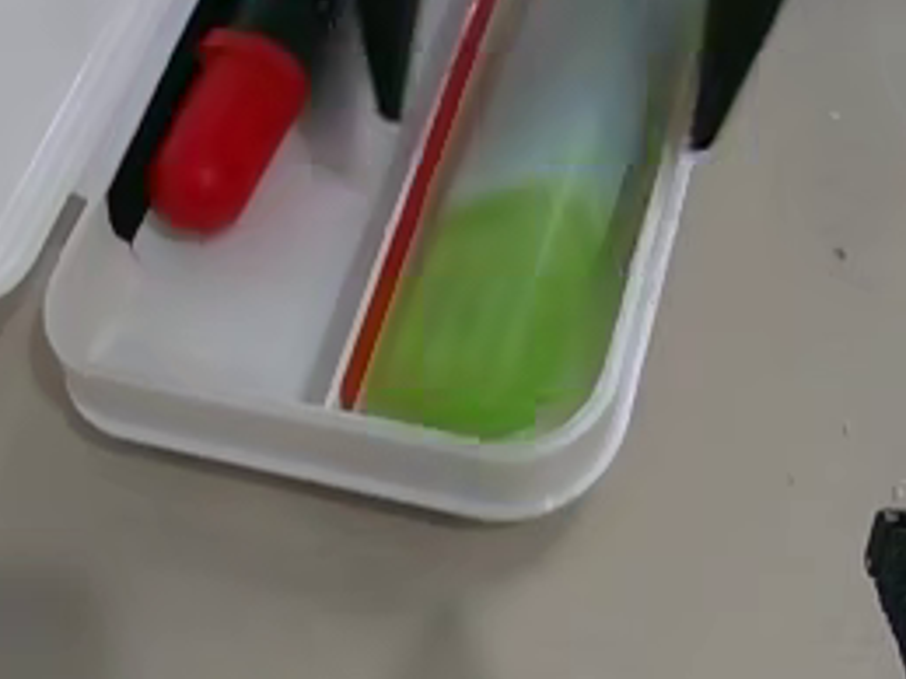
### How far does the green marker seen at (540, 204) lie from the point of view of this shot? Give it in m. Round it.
0.21m

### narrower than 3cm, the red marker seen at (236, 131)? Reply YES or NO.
YES

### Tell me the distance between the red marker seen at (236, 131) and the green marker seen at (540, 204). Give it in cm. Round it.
5cm

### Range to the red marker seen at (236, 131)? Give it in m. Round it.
0.23m

